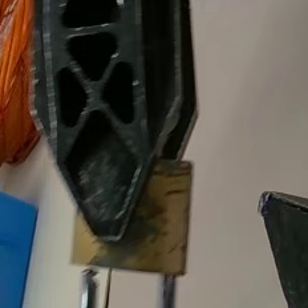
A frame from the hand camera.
Please tell me the depth of the brass padlock near (137,218) as seen from the camera. -> The depth is 4.0 inches.
Could you estimate how far the surface at (153,87) is from the camera? -> Looks like 3.6 inches.
Depth reading at the surface at (120,169)? -> Depth: 3.7 inches.
Range to the surface at (140,87)? -> Somewhere near 3.5 inches.
Say which is nearer to the lens: the surface at (45,278) or the surface at (128,244). -> The surface at (128,244), it seems.
Report the point-to-point distance between the surface at (120,169) and the brass padlock near (137,218). -> About 0.5 inches apart.
Using depth, how far is the surface at (128,244) from the surface at (45,278)? -> approx 13.8 inches
Q: distance between the surface at (146,262) and the surface at (140,87)? -> My estimate is 1.3 inches.
